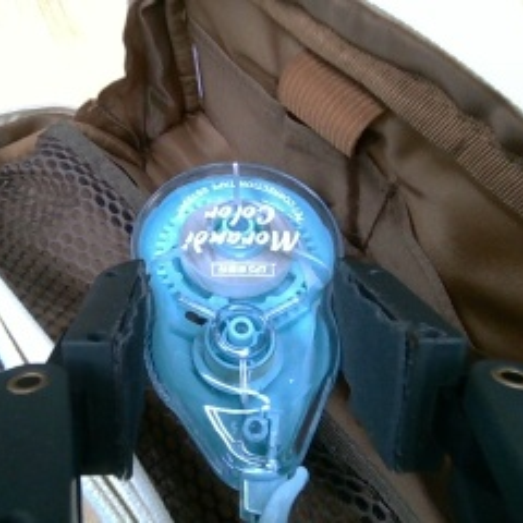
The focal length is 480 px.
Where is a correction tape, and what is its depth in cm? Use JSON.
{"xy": [236, 242], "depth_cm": 9.6}
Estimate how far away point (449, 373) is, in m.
0.069
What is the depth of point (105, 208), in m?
0.138
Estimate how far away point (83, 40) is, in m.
0.235
